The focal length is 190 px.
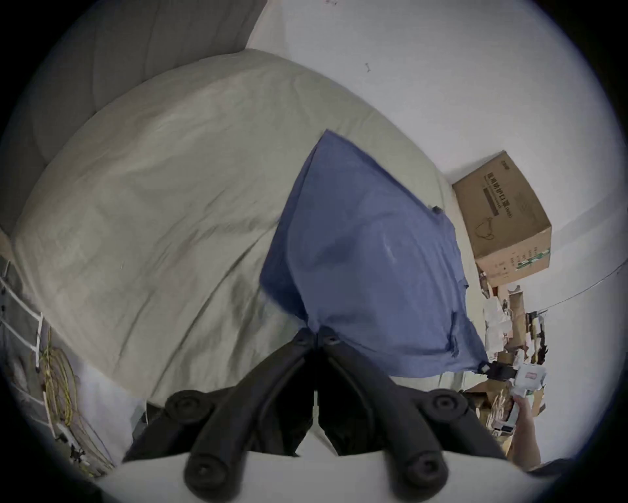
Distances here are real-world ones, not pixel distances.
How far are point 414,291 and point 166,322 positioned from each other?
41.4 centimetres

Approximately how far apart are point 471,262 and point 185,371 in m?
1.041

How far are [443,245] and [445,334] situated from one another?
26.7cm

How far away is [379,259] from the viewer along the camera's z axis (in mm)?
315

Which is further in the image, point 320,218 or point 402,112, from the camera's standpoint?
point 402,112

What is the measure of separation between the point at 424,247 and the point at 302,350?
1.442 ft

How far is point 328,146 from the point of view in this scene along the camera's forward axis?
0.370 metres

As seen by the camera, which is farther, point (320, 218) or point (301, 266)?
point (320, 218)

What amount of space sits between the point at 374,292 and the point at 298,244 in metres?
0.138

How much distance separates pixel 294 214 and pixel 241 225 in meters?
0.080

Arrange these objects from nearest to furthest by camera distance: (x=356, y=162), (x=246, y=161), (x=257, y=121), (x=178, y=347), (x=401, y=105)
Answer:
1. (x=178, y=347)
2. (x=246, y=161)
3. (x=257, y=121)
4. (x=356, y=162)
5. (x=401, y=105)

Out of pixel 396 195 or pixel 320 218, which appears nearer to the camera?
pixel 320 218

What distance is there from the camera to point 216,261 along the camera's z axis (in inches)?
7.93

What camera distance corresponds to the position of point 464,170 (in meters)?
0.907

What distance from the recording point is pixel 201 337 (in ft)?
0.545

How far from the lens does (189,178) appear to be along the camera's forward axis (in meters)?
0.212

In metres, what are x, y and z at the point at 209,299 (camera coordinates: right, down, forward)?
(-0.119, 0.054, 0.185)

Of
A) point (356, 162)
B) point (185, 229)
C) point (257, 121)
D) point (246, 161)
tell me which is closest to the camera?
point (185, 229)

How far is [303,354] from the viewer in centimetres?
7.7

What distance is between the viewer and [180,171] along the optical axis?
20.8cm

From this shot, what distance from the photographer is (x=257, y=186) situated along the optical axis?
0.260 meters

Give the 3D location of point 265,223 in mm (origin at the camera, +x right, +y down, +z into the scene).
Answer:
(-66, -40, 247)

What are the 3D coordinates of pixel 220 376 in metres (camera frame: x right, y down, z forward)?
(-0.103, 0.137, 0.159)
